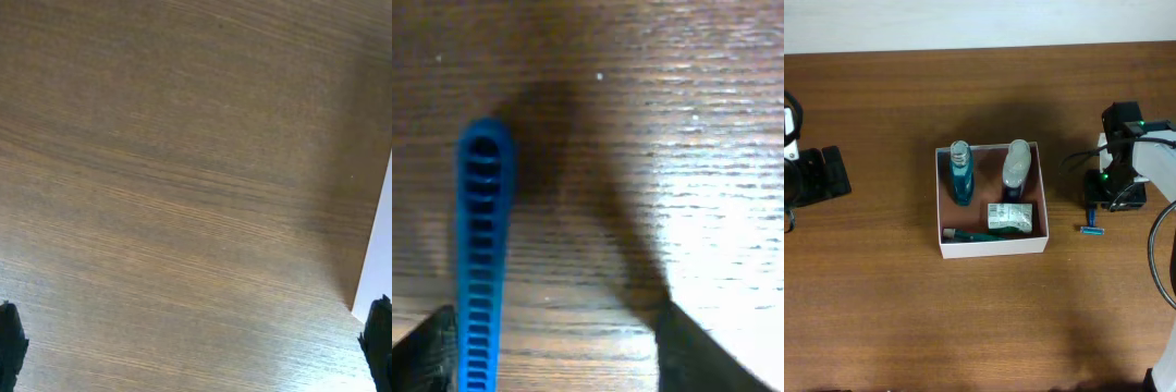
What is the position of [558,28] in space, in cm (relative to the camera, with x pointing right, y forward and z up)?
(-0.6, 6.8, 3.2)

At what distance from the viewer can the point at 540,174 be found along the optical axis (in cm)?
8.0

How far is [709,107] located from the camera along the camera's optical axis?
0.252ft

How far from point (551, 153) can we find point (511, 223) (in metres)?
0.021

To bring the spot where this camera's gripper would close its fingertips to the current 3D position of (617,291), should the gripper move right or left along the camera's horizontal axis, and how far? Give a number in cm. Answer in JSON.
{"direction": "right", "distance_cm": 2.0}

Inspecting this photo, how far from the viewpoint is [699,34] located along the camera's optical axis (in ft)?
0.232

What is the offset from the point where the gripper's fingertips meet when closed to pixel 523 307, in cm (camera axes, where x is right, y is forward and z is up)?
(-0.6, 0.4, 0.3)

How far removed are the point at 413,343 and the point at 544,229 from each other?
0.038 metres

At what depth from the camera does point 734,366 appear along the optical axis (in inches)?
2.62

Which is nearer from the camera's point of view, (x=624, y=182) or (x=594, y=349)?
(x=624, y=182)

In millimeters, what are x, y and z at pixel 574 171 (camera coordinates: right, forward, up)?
(-3, 81, 6)

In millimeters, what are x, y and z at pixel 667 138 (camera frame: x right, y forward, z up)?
(17, 79, 12)

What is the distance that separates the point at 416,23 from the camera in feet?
0.213

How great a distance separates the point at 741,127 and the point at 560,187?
0.041 metres

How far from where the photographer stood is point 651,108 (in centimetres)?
7.6

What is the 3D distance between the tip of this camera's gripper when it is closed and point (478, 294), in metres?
0.019

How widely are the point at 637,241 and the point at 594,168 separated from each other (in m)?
0.023

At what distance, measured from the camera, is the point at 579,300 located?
0.098 m

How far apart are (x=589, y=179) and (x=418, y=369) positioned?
5.3 centimetres

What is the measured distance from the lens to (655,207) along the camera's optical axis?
0.283ft

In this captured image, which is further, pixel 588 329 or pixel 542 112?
pixel 588 329

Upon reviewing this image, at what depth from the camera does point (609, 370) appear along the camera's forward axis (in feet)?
0.362

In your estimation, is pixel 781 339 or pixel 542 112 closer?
pixel 542 112
